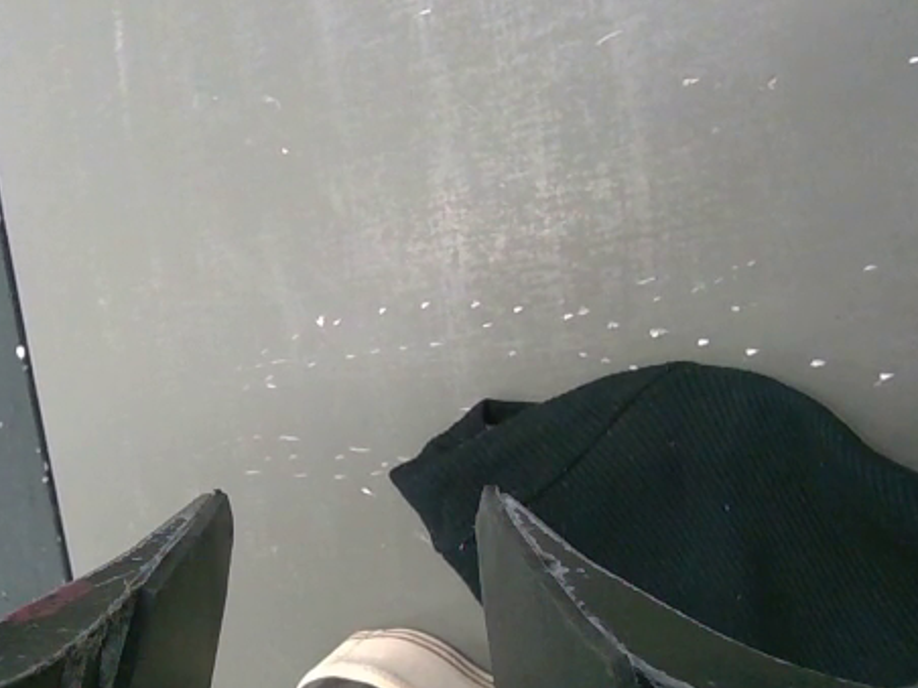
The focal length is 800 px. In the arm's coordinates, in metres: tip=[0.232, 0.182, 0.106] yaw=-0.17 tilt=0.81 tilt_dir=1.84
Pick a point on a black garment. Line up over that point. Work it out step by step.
Black garment: at (705, 484)
Spot straight below the gripper: (467, 442)
Gap right in the image: about 0.060 m
Gap up in the image: about -0.006 m
Image right, in the arm's axes = (cos(yaw), sin(yaw)) = (cos(-0.17), sin(-0.17)) = (0.986, -0.169)
Image up, in the arm's axes = (-sin(yaw), cos(yaw)) = (0.169, 0.986)
Move = gap right * image right + gap up * image up = 0.060 * (0.986, -0.169) + (-0.006) * (0.169, 0.986) = (0.058, -0.016) m
Target = tip + move = (0.232, 0.182) + (0.058, -0.016) = (0.290, 0.166) m
Distance to move = sqrt(0.058^2 + (-0.016)^2) = 0.060 m
Already lined up (within 0.02 m)? 0.060 >= 0.02, so no
